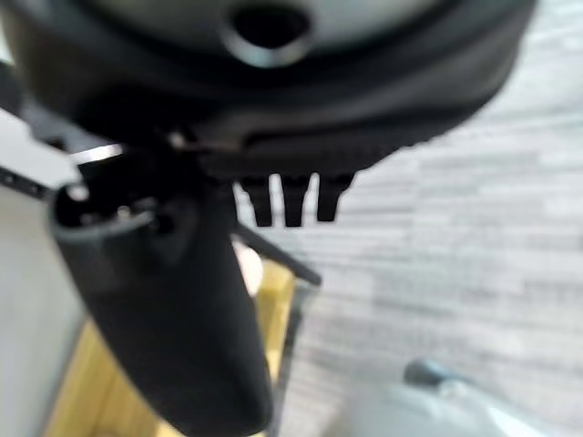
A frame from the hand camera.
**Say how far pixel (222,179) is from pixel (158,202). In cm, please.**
Close to 1.6cm.

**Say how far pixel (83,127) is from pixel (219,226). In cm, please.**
Close to 3.4cm.

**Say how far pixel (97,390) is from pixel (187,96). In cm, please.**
Close to 59.8cm.

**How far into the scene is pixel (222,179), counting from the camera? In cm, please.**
About 7.0cm.

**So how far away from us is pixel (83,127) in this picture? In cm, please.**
Its depth is about 5.2cm.

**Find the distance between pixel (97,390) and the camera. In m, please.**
The camera is 0.463m from pixel (97,390).

